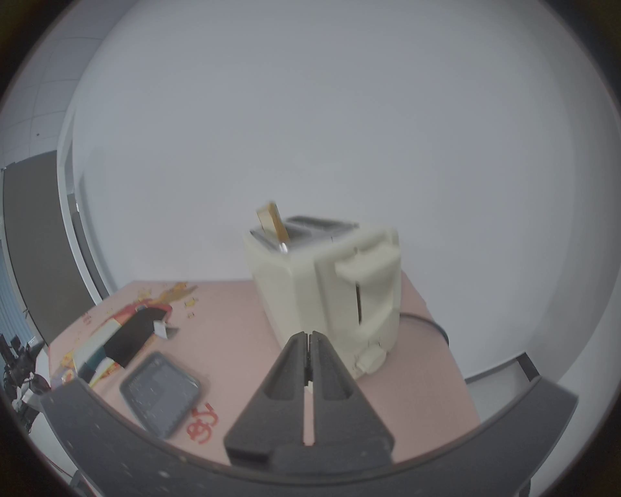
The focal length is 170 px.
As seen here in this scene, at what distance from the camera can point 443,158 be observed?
27.1 cm

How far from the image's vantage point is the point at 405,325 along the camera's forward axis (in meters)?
0.219

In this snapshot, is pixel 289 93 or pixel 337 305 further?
pixel 289 93

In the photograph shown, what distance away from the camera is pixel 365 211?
0.343 m

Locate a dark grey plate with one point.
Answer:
(159, 391)

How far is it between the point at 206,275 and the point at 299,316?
0.492 metres

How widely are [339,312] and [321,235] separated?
0.231 ft

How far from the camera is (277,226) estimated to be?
0.591 feet

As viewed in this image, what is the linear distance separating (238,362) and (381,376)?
19.5cm

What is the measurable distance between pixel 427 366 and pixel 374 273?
17.1 centimetres

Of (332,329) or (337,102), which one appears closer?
(332,329)

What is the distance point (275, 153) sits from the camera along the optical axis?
12.51 inches

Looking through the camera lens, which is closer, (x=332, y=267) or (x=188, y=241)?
(x=332, y=267)

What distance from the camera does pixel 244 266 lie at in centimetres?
43.6

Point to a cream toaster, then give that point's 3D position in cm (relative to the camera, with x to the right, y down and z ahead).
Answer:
(324, 281), at (0.9, 2.2, 11.0)

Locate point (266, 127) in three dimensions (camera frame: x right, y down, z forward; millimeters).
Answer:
(-91, -252, 300)

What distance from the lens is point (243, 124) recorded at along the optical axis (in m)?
0.304

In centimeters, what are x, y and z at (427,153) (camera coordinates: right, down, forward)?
(24.1, -19.7, 27.6)

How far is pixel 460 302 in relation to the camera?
368 millimetres
